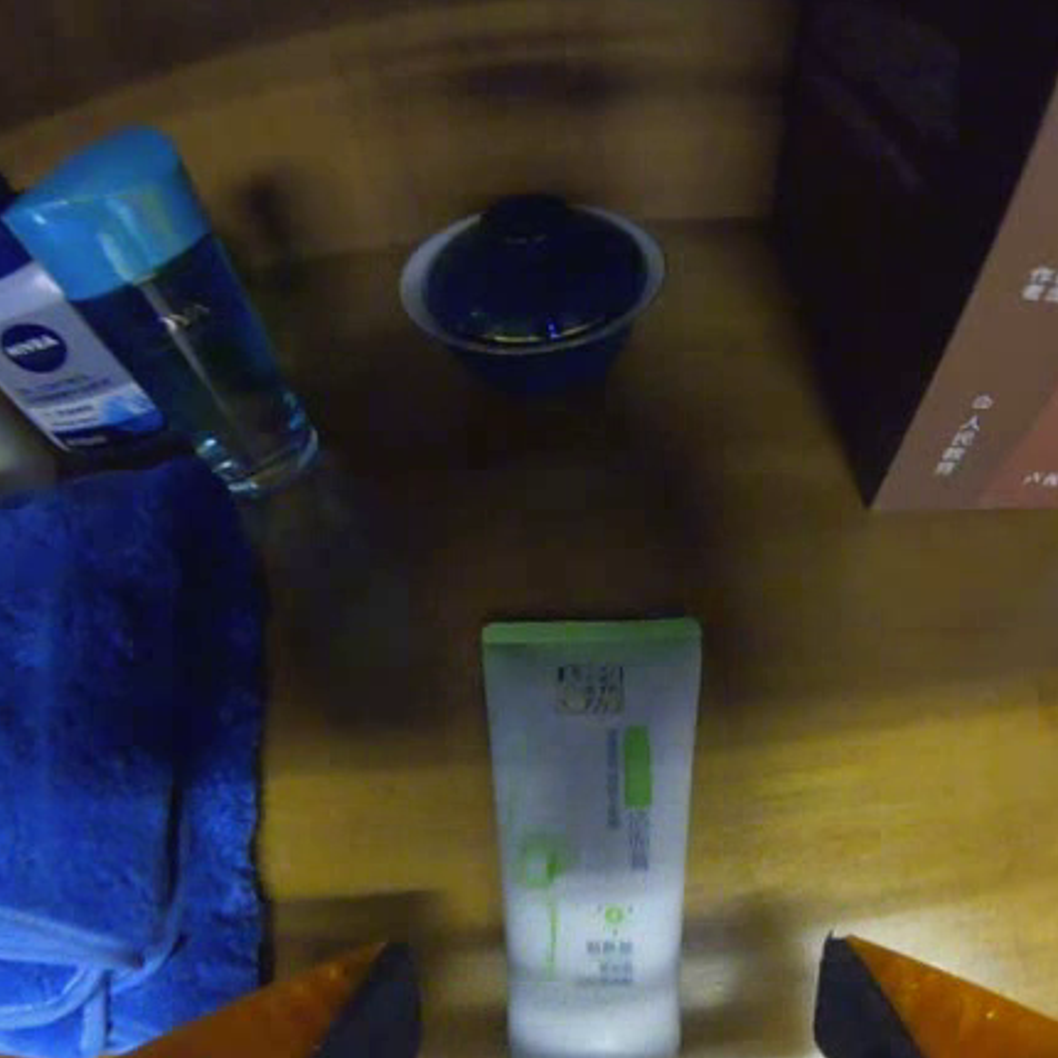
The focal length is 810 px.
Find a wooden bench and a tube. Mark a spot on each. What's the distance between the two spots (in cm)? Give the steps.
Wooden bench: pixel (1002, 754), depth ≈ 20.0 cm
Tube: pixel (594, 877), depth ≈ 18.2 cm
Gap in the image plane ≈ 11.3 cm
Depth gap = 20.0 - 18.2 = 1.8 cm
Distance = sqrt(gap in the image plane^2 + depth gap^2) = sqrt(11.3^2 + 1.8^2) = 11.4 cm
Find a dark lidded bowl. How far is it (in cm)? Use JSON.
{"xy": [535, 286], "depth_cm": 20.5}
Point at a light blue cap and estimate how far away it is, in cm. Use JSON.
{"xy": [111, 215], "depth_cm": 11.8}
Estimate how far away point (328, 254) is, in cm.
28.2
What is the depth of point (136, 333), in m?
0.156
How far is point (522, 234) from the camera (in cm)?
19.7
